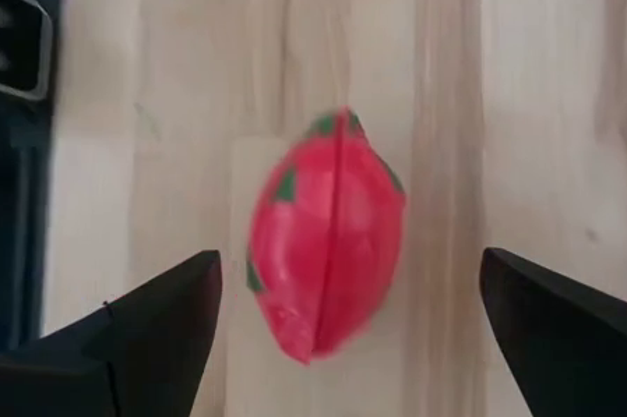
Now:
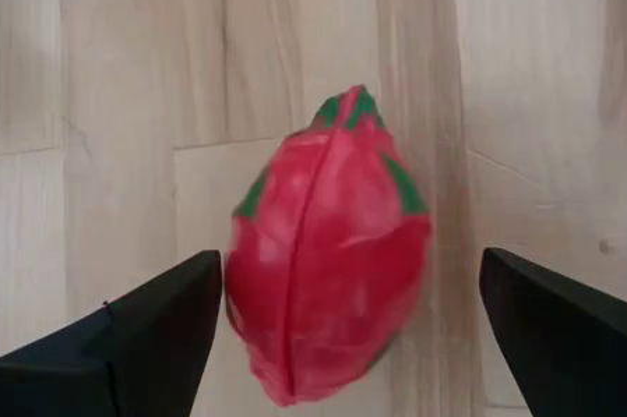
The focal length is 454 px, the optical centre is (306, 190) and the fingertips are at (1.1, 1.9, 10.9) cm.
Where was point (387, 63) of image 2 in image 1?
[421, 77]
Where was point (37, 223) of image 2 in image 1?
[106, 195]
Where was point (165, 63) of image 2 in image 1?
[230, 65]
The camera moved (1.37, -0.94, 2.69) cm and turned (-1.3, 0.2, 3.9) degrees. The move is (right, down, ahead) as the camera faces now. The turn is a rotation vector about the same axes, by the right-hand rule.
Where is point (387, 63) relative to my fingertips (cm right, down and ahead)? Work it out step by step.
Match in image 1: (421, 77)
Lens distortion: small
Without the rotation = (421, 77) rotated by (1.3, -0.2, -3.9) degrees = (412, 59)
Parallax in x = 412 - 387 = 25 px
Pixels from centre = 412 - 306 = 106 px
Depth = (focal length * move right - pixels from centre * move ahead) / parallax = (454 * 1.37 - 106 * 2.69) / 25 = (621.98 - 285.14) / 25 = 336.84 / 25 = 13.5 cm
Right of the camera = (x - centre x) * depth / focal length = (387 - 306) * 13.5 / 454 = 2.4 cm
Down from the camera = (y - centre y) * depth / focal length = (63 - 190) * 13.5 / 454 = -3.8 cm
From the fingertips = (right, down, depth) - fingertips = (2.4, -3.8, 13.5) - (1.1, 1.9, 10.9) = (1.3, -5.7, 2.6) cm
Is that point where the fingertips would close? no
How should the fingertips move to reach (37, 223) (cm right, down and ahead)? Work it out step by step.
Match in image 1: (106, 195)
Lens distortion: small
Without the rotation = (106, 195) rotated by (1.3, -0.2, -3.9) degrees = (105, 198)
Parallax in x = 105 - 37 = 68 px
Pixels from centre = 105 - 306 = -201 px
Depth = (focal length * move right - pixels from centre * move ahead) / parallax = (454 * 1.37 - (-201) * 2.69) / 68 = (621.98 - (-540.69)) / 68 = 1162.67 / 68 = 17.1 cm
Right of the camera ≈ -10.3 cm
Down from the camera ≈ 1.3 cm
From the fingertips = (right, down, depth) - fingertips = (-10.3, 1.3, 17.1) - (1.1, 1.9, 10.9) = (-11.4, -0.6, 6.2) cm
Is that point where the fingertips would close? no
